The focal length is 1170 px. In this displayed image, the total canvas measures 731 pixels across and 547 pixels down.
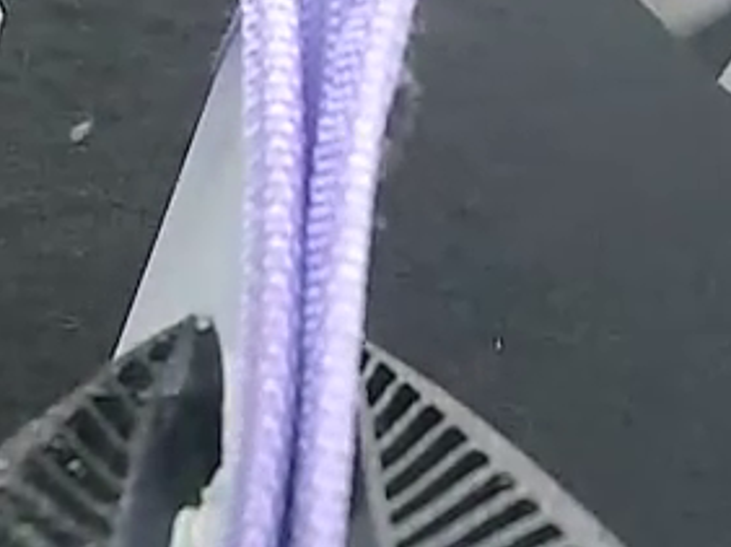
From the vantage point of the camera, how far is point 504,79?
1.508ft

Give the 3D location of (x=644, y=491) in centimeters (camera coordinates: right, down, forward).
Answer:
(8.1, 6.3, 35.3)

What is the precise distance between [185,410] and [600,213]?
0.327m

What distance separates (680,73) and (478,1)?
10.0cm

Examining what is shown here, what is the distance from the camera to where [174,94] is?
377mm

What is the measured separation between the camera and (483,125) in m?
0.434

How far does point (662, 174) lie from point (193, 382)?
0.366 meters

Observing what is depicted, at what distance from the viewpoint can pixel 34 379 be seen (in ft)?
0.959

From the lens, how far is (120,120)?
0.360 meters

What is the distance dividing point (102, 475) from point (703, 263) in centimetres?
36.1

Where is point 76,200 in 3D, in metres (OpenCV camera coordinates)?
(-0.083, -0.021, 0.333)

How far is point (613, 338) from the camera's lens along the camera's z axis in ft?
1.280

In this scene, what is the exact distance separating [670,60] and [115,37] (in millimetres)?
261

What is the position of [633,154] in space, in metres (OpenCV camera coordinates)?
(0.106, -0.047, 0.462)

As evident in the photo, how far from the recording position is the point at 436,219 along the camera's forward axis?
1.284 feet

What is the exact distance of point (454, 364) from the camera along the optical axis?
1.160ft

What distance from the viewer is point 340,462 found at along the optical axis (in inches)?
4.32
